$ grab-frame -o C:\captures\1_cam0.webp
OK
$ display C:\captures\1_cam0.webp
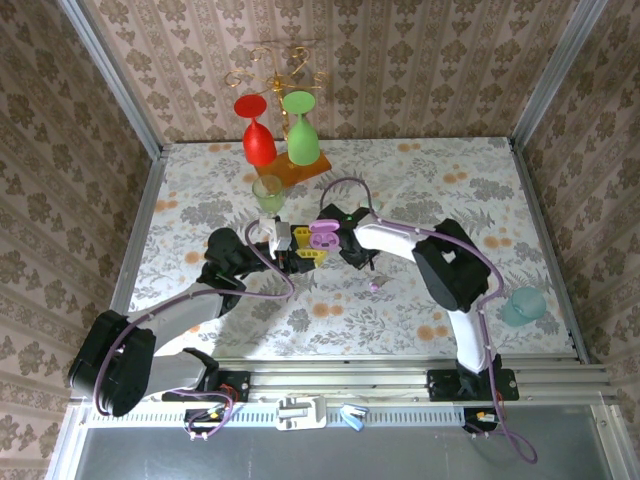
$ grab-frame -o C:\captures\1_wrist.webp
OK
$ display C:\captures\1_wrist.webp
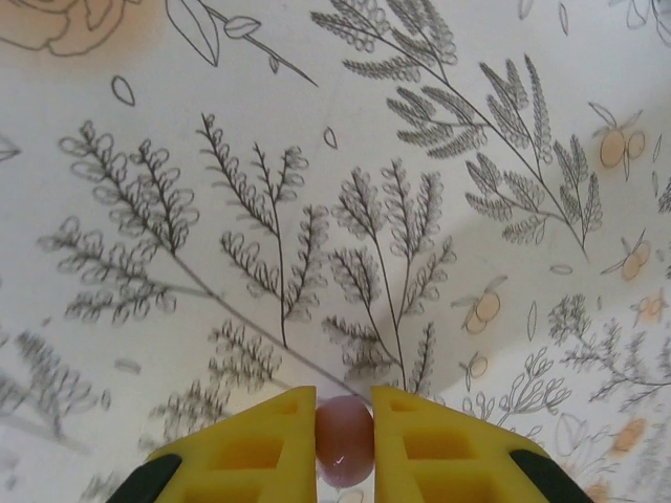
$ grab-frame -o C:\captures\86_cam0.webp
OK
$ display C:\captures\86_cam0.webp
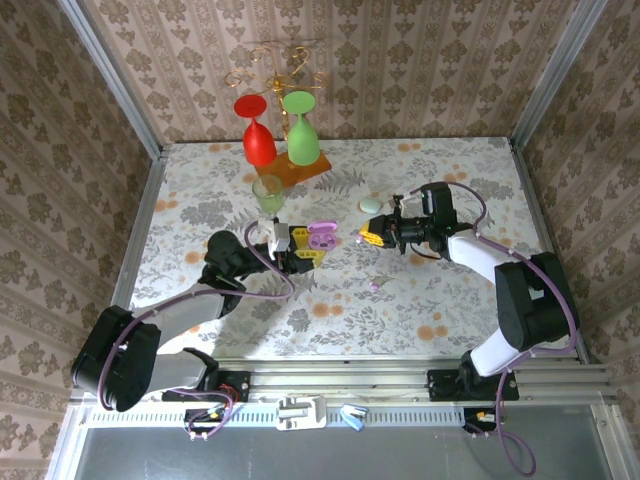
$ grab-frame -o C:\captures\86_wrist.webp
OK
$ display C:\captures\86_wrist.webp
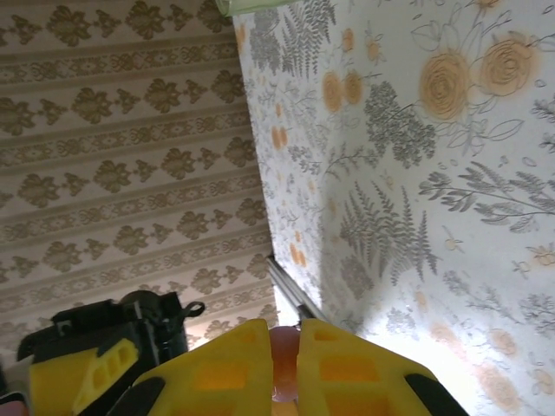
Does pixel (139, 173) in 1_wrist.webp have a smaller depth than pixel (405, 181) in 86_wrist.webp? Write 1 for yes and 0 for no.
1
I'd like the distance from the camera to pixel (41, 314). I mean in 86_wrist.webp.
70.4 cm.
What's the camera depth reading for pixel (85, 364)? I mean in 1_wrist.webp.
7.6 cm.
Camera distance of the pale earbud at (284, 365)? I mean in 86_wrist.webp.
8.4 cm.
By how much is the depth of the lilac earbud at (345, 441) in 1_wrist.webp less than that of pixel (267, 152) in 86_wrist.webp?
53.0 cm.
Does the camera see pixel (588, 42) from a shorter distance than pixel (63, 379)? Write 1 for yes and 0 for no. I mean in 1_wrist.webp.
0
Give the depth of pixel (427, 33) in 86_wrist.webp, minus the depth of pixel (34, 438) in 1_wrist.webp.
13.1 cm.
